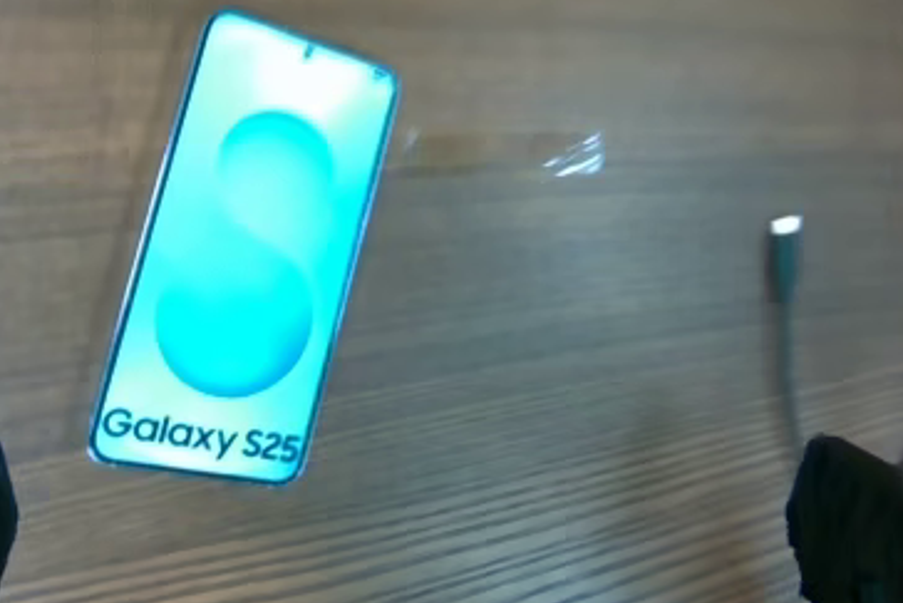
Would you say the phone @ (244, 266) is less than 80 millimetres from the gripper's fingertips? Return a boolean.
false
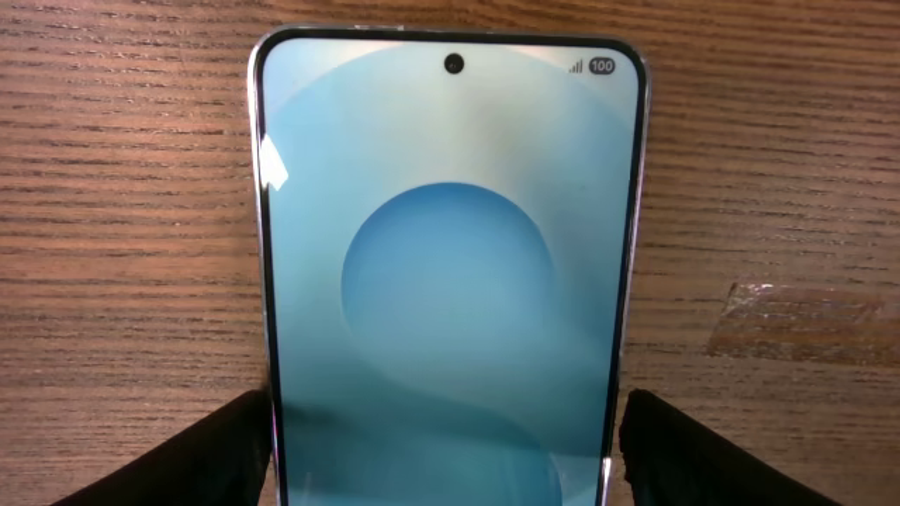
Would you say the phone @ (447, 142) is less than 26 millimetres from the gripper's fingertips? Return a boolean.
false
